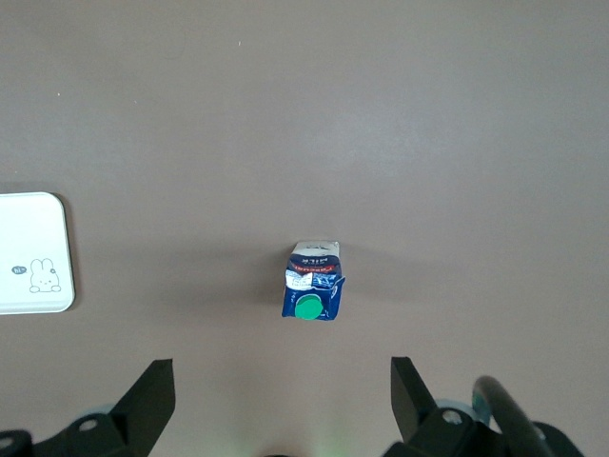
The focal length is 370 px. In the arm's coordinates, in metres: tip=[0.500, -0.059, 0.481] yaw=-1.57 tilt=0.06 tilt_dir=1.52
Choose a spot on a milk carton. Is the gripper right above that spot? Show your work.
Milk carton: pixel (314, 275)
Going straight down, the gripper lands at: (315, 233)
Gap right in the image ≈ 0.005 m
Gap up in the image ≈ -0.028 m
Image right, in the arm's axes = (cos(yaw), sin(yaw)) = (cos(-1.57), sin(-1.57)) = (0.001, -1.000)
Image up, in the arm's axes = (-sin(yaw), cos(yaw)) = (1.000, 0.001)
Move = gap right × image right + gap up × image up = 0.005 × (0.001, -1.000) + (-0.028) × (1.000, 0.001) = (-0.028, -0.005) m
Goal = tip + move = (0.500, -0.059) + (-0.028, -0.005) = (0.472, -0.064) m
Length of the move = √((-0.028)² + (-0.005)²) = 0.028 m
Lined up (within 0.02 m)? 0.028 ≥ 0.02, so no
